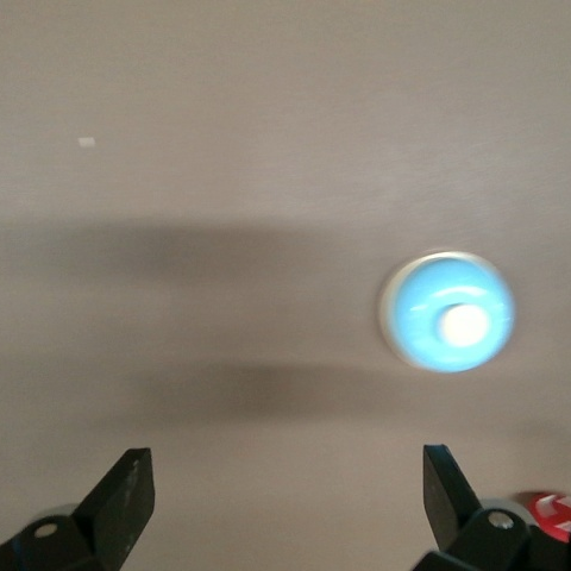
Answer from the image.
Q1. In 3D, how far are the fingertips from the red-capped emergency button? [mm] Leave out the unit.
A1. 179

